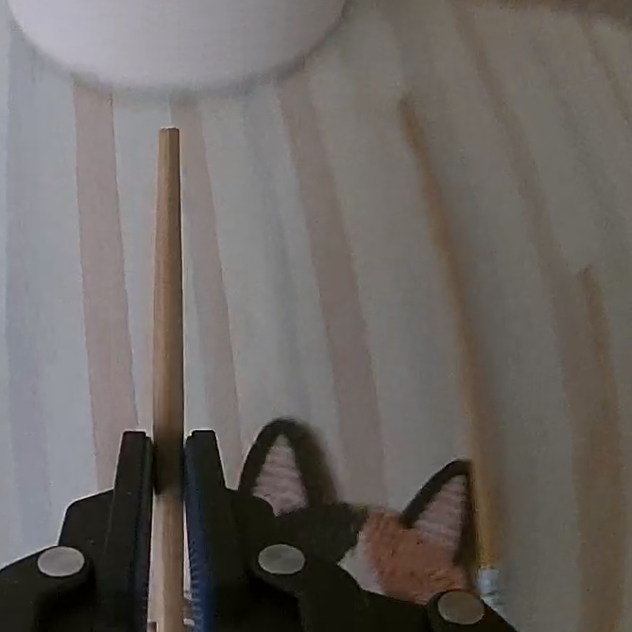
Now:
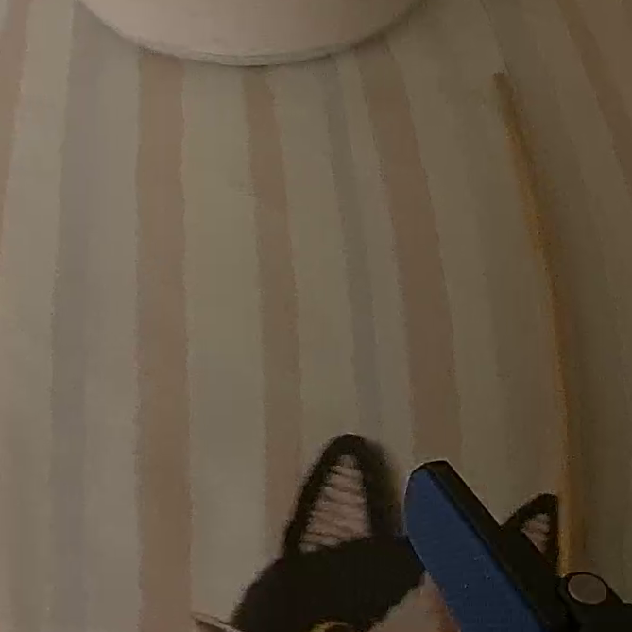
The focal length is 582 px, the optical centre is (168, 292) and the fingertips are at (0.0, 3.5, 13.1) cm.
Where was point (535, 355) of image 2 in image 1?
[441, 343]
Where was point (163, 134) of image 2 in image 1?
[99, 155]
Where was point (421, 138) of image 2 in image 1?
[335, 155]
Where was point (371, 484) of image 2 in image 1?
[304, 460]
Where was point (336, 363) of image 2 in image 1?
[266, 357]
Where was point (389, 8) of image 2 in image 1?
[307, 35]
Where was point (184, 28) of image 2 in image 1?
[120, 52]
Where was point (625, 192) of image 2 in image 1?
[518, 198]
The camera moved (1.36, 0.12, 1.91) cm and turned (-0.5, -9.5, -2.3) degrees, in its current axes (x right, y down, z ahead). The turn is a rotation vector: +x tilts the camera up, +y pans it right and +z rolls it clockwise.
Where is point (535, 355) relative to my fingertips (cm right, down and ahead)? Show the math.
Match in image 1: (441, 343)
Lens distortion: too large to triangulate
Depth by eye ~ 14.5 cm
Right of the camera ~ 10.8 cm
Down from the camera ~ 1.8 cm
Offset = (right, down, depth) - fingertips = (10.8, 1.8, 14.5) - (0.0, 3.5, 13.1) = (10.8, -1.7, 1.4) cm
Between the fingers? no
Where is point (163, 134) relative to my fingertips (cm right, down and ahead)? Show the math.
Match in image 1: (99, 155)
Lens distortion: small
With the camera's turn undone = (99, 155) rotated by (0.5, 9.5, 2.3) degrees = (201, 150)
Disparity in x = 201 - 163 = 38 px
Pixels from centre = 201 - 168 = 33 px
Depth = (focal length * move right - pixels from centre * move ahead) / disparity = (582 * 1.36 - 33 * 1.91) / 38 = (791.52 - 63.03) / 38 = 728.49 / 38 = 19.2 cm
Right of the camera ~ -0.1 cm
Down from the camera ~ -5.4 cm
Offset = (right, down, depth) - fingertips = (-0.1, -5.4, 19.2) - (0.0, 3.5, 13.1) = (-0.1, -8.9, 6.1) cm
Between the fingers? no
